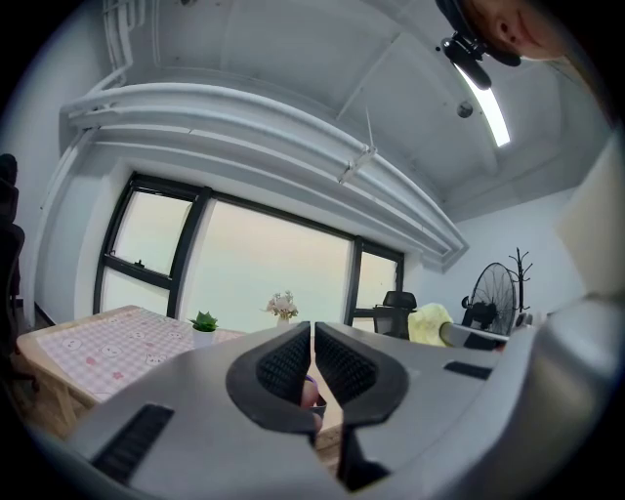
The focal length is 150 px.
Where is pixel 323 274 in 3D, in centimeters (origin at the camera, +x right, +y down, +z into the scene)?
(13.4, 27.2, 157.6)

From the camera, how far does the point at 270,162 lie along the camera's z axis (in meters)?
1.114

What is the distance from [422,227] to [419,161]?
4.407ft

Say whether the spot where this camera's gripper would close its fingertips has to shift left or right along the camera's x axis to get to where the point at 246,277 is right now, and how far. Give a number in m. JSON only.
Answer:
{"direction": "left", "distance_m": 0.604}

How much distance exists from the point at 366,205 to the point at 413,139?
1521mm

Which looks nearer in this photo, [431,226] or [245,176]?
[245,176]

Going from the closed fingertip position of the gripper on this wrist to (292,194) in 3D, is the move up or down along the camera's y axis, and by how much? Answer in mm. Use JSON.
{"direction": "up", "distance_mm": 521}

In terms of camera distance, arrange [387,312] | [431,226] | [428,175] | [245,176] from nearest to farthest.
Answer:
[245,176]
[387,312]
[431,226]
[428,175]

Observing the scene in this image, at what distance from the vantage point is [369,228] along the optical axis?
1.496 metres

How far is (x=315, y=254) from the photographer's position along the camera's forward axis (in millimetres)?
1583

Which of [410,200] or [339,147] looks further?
[410,200]

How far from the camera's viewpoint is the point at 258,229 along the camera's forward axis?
1.393 meters

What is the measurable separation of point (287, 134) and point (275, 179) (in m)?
0.392

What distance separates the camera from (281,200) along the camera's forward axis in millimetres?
1257

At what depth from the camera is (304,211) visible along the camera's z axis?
1394 mm

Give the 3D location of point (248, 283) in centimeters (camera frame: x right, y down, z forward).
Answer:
(-57.8, 31.3, 128.1)

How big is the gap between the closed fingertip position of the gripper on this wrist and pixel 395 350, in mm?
64

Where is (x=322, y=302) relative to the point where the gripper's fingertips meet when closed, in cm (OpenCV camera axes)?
(11.4, 50.6, 140.6)

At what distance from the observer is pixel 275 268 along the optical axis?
4.587ft

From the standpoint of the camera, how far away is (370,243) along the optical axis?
5.955 feet

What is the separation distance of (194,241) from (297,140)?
1189 mm

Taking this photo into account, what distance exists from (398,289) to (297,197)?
1864 millimetres

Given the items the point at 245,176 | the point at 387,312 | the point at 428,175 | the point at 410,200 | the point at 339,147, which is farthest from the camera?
the point at 428,175

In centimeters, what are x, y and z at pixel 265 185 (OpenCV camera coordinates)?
(-37.6, -53.0, 111.7)

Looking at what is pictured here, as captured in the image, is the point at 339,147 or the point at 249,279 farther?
the point at 249,279

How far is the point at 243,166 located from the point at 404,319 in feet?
6.785

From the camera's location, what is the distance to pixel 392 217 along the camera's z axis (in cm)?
160.3
